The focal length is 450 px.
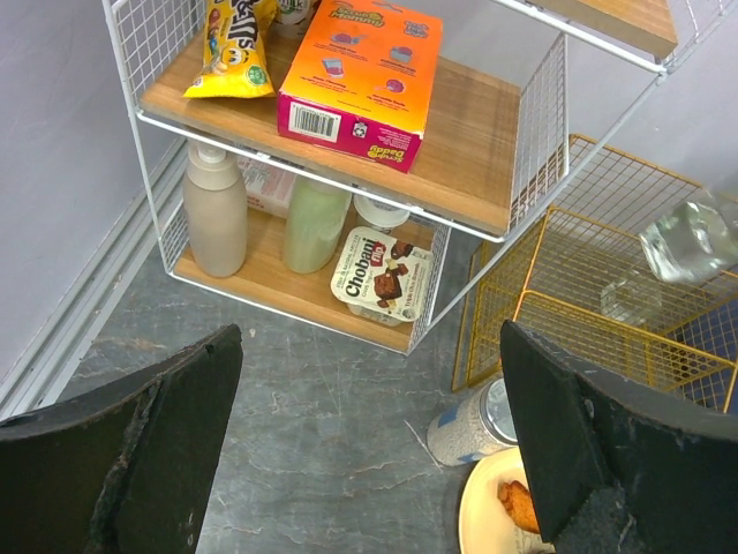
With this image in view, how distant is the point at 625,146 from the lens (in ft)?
2.03

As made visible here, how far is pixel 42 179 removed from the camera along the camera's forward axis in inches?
16.73

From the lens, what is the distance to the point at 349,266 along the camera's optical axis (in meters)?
0.53

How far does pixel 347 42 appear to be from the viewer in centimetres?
34.5

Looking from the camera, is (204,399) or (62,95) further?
(62,95)

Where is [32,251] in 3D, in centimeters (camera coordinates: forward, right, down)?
(45.0, -34.6, -2.7)

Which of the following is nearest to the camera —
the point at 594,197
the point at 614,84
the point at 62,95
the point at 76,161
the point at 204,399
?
the point at 204,399

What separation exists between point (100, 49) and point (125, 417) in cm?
48.7

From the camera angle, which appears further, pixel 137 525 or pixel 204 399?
pixel 204 399

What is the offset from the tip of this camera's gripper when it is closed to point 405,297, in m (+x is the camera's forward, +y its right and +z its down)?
(0.378, 0.036, 0.003)

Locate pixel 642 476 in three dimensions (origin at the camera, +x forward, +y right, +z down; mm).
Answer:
(71, 42, 31)

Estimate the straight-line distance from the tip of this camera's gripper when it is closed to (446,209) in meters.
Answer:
0.21

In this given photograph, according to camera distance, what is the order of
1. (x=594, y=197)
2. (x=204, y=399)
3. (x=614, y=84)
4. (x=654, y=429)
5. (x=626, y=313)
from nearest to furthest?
(x=654, y=429)
(x=204, y=399)
(x=614, y=84)
(x=626, y=313)
(x=594, y=197)

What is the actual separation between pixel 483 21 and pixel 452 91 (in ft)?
0.60

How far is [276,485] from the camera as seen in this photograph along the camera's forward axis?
0.45 metres

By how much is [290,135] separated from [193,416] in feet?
0.87

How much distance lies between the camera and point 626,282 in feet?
1.95

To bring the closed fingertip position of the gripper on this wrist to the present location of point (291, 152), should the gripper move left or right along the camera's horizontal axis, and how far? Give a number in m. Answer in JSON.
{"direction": "left", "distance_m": 0.060}

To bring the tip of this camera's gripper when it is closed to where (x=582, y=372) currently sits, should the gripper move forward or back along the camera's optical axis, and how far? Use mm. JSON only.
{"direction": "back", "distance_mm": 49}

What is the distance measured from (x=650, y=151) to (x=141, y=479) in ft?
2.34

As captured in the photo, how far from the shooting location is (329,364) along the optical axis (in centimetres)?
52.4

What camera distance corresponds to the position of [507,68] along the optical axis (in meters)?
0.57

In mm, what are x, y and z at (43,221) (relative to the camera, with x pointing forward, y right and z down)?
(448, -334, -57)

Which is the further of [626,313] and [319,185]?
[626,313]

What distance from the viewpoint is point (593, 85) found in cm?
56.2

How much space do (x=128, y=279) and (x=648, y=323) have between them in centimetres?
66.9

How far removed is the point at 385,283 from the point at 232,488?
267 millimetres
